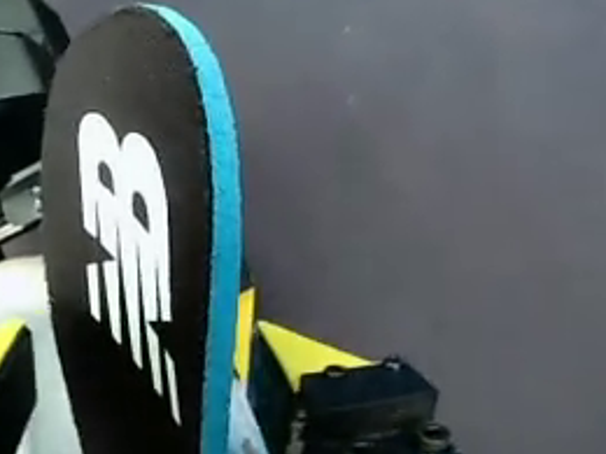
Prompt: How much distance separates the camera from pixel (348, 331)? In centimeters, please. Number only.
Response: 22.1

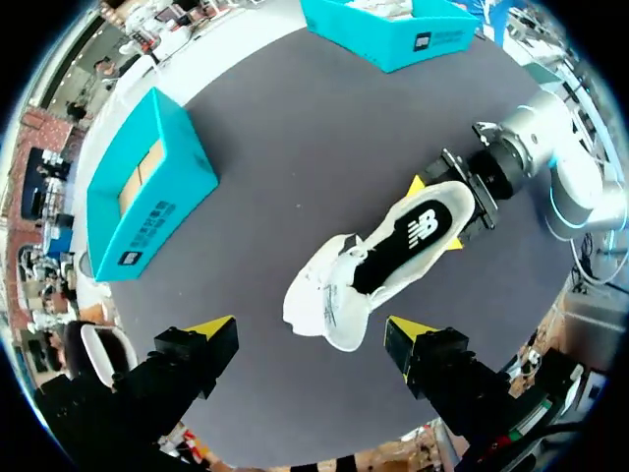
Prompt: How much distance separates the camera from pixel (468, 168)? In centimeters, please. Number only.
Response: 22.6

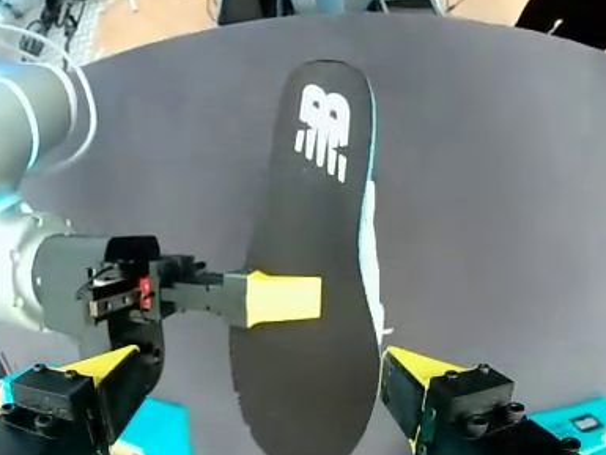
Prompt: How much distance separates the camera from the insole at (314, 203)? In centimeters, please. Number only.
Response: 18.0

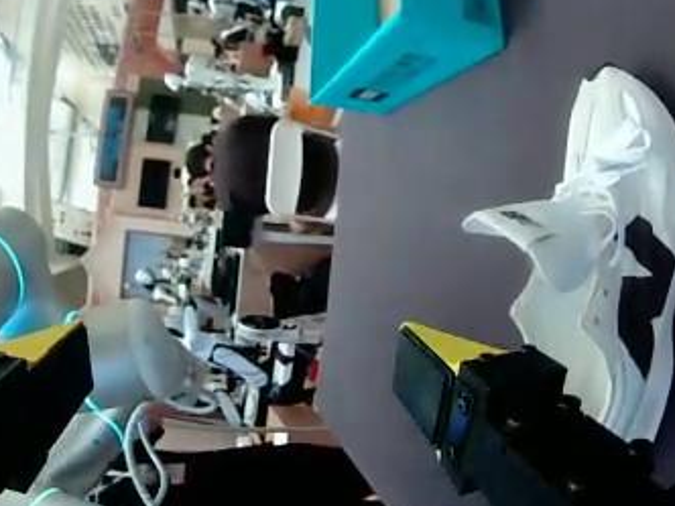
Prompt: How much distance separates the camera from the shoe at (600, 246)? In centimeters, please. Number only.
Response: 21.8

